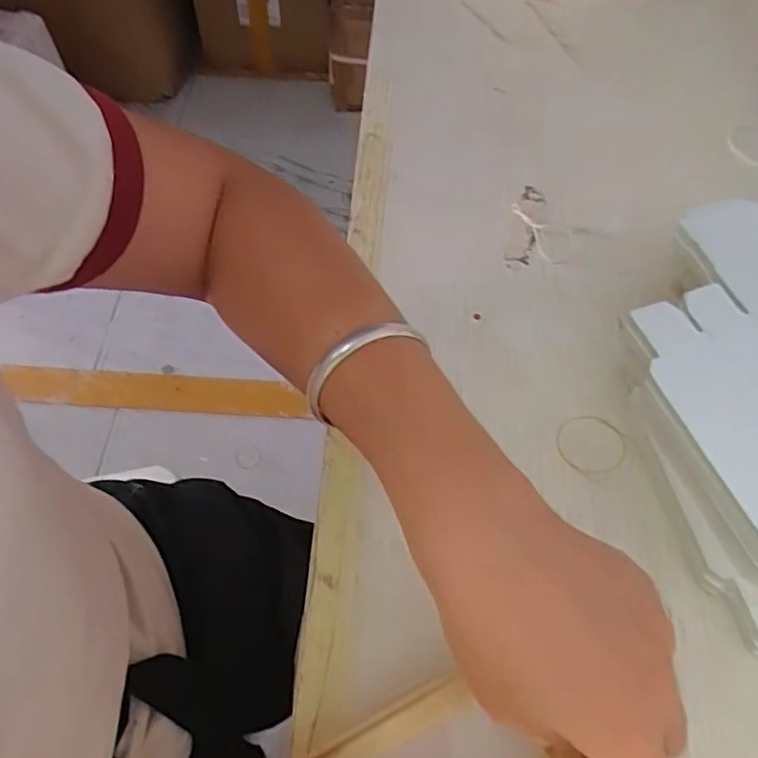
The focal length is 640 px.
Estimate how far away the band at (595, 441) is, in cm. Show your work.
Opposite edges: (556, 444), (626, 445)
True size ≈ 3.7 cm
Size in the image = √((626 − 556)² + (445 − 444)²) = 70 px
Distance from the camera = focal length × true size / size in the image = 640 × 3.7 / 70 = 33.8 cm
